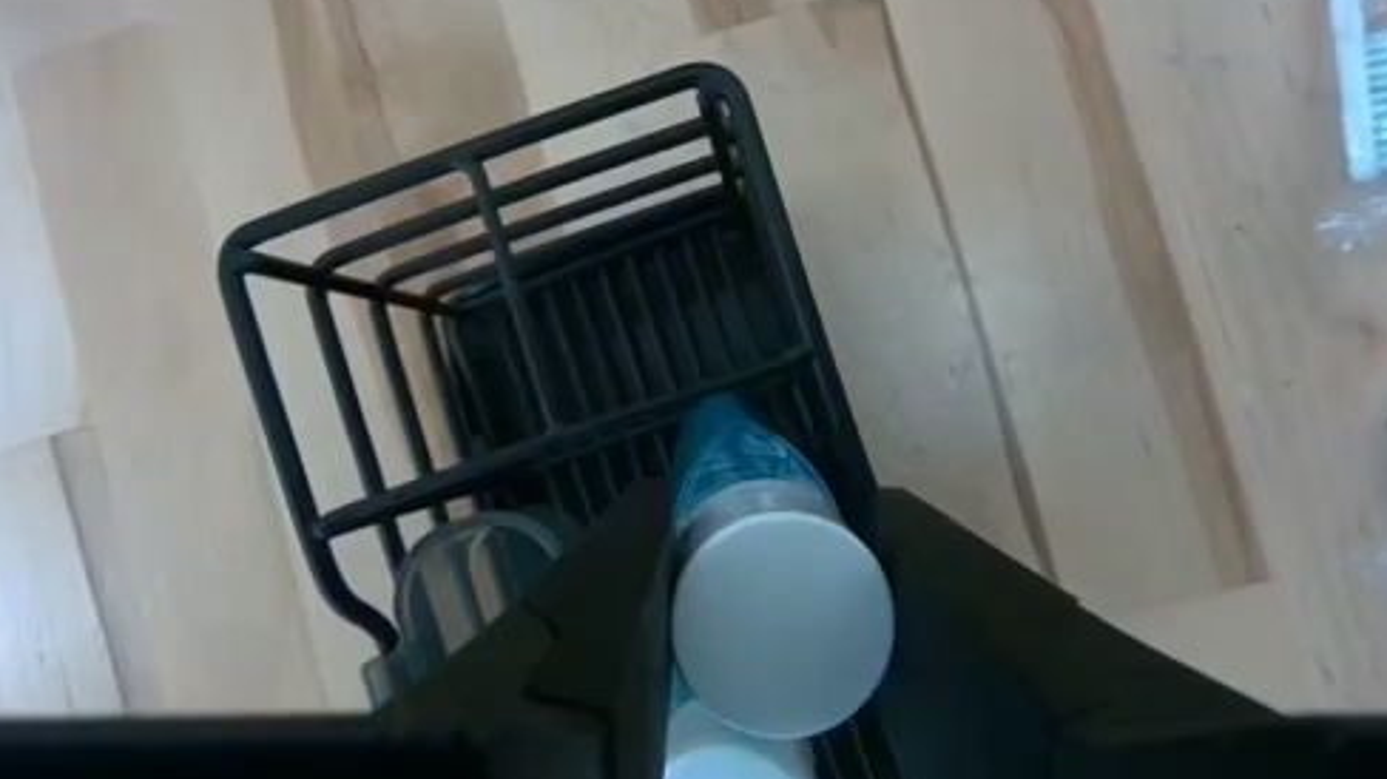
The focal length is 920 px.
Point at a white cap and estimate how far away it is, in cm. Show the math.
Pixel: (780, 612)
Endpoints: (781, 513), (781, 737)
Size in the image = 737 - 513 = 224 px
Real size ≈ 2.1 cm
Depth = focal length * real size / size in the image = 920 * 2.1 / 224 = 8.6 cm
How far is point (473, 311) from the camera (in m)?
0.231
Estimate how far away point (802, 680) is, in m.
0.085
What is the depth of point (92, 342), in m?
0.253
